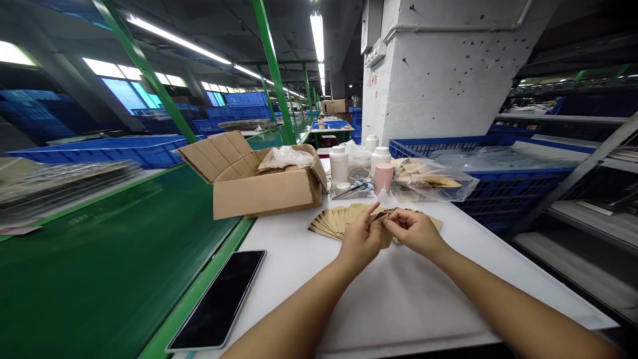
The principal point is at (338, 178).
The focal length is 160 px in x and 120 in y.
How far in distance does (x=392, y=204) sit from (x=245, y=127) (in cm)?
255.6

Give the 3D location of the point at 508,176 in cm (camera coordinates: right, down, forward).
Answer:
(60.6, -0.9, 57.2)

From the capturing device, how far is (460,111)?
994mm

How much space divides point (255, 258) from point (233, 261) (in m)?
0.042

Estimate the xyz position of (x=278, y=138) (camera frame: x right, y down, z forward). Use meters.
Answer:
(-1.076, -0.939, 2.800)

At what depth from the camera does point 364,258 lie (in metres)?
0.235

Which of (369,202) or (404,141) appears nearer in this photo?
(369,202)

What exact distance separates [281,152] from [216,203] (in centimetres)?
27.8

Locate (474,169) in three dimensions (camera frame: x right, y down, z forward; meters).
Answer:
(0.622, -0.060, 0.737)

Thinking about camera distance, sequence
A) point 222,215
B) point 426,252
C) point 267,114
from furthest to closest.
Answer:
1. point 267,114
2. point 222,215
3. point 426,252

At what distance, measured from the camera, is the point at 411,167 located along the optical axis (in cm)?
58.5

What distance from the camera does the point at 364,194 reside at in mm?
556

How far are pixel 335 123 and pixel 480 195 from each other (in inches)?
84.06

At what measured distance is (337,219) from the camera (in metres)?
0.433

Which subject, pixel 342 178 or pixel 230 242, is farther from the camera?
pixel 342 178

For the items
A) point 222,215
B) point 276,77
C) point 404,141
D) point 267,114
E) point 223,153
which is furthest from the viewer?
point 267,114

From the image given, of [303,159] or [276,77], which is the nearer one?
[303,159]

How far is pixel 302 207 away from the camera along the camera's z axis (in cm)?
46.8

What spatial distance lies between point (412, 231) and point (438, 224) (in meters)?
0.223

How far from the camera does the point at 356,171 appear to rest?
66.7 centimetres

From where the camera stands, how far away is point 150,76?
0.853 m

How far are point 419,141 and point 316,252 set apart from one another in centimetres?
108.8

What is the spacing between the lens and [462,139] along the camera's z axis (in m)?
1.124
